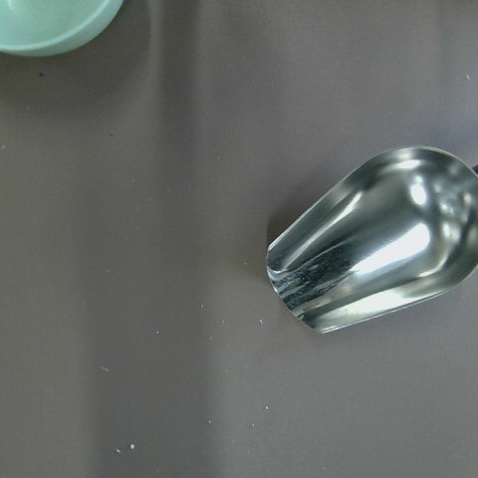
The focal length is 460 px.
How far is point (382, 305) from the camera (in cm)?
30.1
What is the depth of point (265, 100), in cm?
32.3
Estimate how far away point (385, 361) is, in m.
0.328
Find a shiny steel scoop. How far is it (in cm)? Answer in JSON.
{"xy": [396, 234], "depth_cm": 29.7}
